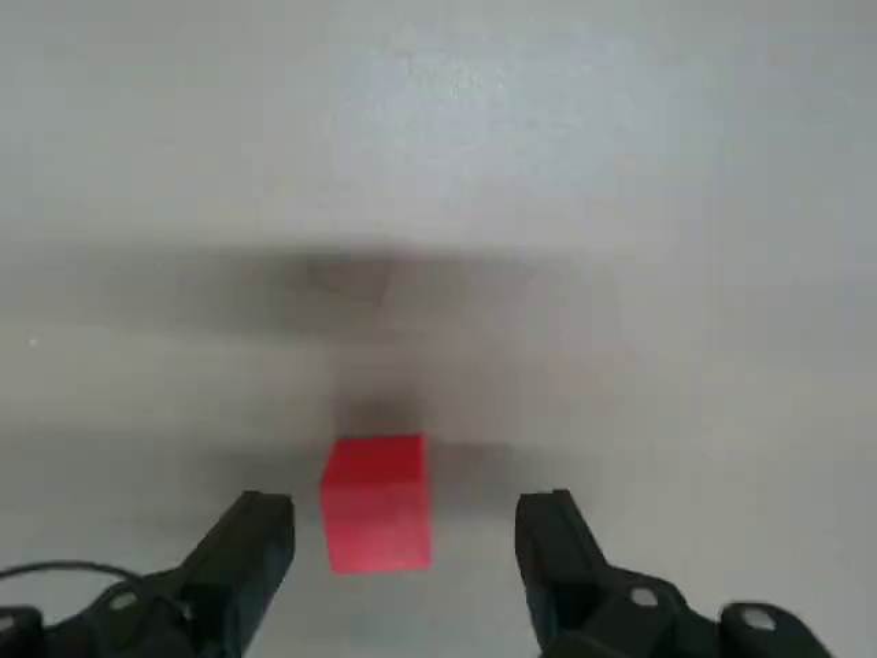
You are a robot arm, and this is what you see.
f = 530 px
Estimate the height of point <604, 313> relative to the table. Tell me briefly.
Relative to the table, the height of point <604, 313> is 0.000 m.

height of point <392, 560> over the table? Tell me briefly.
Measured up from the table, point <392, 560> is at 0.034 m.

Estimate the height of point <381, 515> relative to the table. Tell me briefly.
Measured up from the table, point <381, 515> is at 0.034 m.

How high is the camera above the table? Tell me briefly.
The camera is 0.188 m above the table.

